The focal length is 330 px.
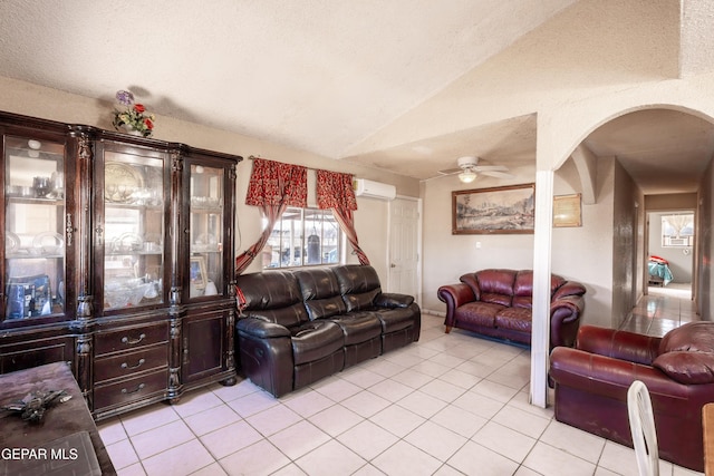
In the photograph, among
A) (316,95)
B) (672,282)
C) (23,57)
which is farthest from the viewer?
(672,282)

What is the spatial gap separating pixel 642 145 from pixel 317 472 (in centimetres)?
495

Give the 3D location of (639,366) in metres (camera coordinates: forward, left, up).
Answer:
(2.23, -1.93, -0.88)

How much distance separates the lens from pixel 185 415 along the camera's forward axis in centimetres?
262

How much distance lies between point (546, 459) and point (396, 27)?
3.34m

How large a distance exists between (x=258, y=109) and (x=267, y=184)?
0.84 metres

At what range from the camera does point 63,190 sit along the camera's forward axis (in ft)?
7.55

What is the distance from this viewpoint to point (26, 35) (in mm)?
2135

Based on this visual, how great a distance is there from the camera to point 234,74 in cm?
283

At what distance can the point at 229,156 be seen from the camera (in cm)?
314

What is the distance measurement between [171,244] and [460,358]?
10.9ft

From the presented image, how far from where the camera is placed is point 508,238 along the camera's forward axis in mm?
5188

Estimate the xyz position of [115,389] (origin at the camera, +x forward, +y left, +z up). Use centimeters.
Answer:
(249, 184, -116)

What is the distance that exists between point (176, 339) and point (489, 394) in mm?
2819

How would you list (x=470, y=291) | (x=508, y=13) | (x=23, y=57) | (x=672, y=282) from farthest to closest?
1. (x=672, y=282)
2. (x=470, y=291)
3. (x=508, y=13)
4. (x=23, y=57)

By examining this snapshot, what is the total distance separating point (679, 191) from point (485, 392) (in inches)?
331

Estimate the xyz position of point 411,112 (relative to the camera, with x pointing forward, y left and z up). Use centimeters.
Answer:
(381, -63, 147)

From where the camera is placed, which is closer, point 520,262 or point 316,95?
point 316,95

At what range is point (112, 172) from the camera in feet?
8.43

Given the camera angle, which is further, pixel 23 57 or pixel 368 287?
pixel 368 287

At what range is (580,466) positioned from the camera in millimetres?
2066

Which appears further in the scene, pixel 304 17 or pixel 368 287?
pixel 368 287

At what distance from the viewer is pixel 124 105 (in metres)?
2.64
